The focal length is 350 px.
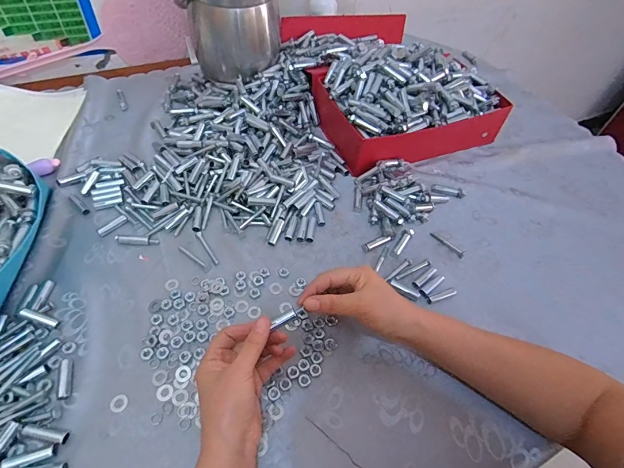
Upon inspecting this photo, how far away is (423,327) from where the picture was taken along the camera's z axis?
35.4 cm

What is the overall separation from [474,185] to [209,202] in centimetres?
42.7

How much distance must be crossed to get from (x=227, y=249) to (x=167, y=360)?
156 millimetres

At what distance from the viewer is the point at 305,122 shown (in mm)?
641

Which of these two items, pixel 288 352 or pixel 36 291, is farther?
pixel 36 291

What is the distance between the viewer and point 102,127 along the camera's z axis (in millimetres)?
598

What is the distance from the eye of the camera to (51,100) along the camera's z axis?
630 mm

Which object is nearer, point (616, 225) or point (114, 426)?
point (114, 426)

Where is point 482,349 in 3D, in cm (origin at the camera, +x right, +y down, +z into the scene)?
(16.9, 11.5, 35.0)

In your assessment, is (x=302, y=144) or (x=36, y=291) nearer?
(x=36, y=291)

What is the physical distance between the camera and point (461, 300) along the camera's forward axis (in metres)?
0.453

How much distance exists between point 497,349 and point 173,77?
2.354ft

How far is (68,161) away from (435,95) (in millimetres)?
589

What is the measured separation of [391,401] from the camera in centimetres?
37.8

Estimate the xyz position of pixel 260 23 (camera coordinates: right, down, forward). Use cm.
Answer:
(-9.0, -37.0, 62.1)

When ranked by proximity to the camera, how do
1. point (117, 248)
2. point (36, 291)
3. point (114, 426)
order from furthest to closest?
1. point (117, 248)
2. point (36, 291)
3. point (114, 426)

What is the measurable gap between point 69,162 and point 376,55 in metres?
0.521

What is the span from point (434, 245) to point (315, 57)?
16.77 inches

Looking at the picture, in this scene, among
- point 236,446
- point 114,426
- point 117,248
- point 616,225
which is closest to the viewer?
point 236,446

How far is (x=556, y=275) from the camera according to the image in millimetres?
499

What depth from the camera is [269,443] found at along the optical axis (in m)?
0.347

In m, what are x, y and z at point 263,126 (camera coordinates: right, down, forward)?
(-0.082, -0.183, 0.600)

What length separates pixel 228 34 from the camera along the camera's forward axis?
2.011ft
